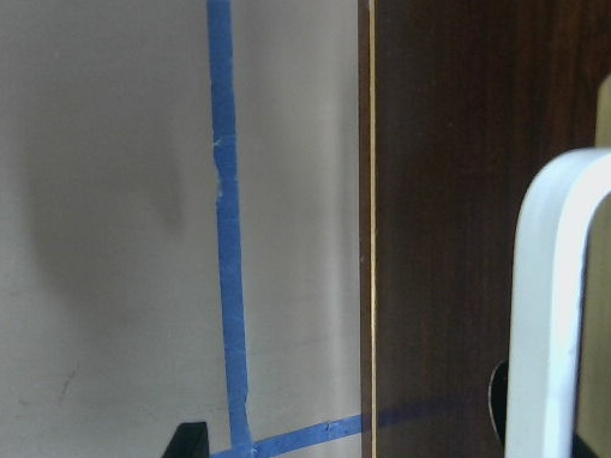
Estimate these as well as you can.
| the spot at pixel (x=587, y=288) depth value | 14 cm |
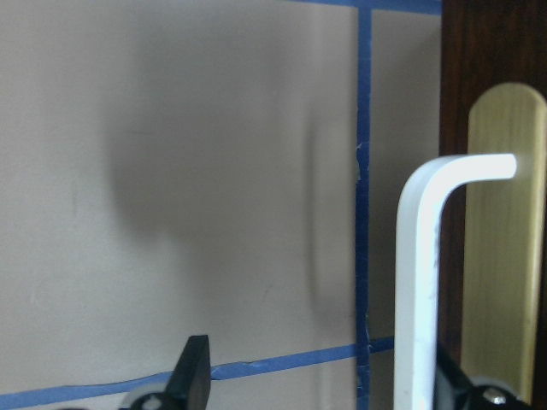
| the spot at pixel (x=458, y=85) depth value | 16 cm |
